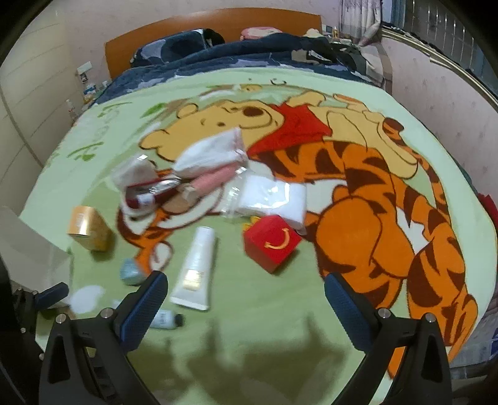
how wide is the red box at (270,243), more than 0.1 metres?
no
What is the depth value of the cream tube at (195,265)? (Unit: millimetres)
222 millimetres
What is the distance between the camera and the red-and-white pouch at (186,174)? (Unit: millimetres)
293 millimetres
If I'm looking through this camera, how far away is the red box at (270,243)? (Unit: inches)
9 inches
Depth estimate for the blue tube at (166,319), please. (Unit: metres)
0.19 metres
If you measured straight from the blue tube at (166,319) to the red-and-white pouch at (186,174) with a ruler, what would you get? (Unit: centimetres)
22 centimetres
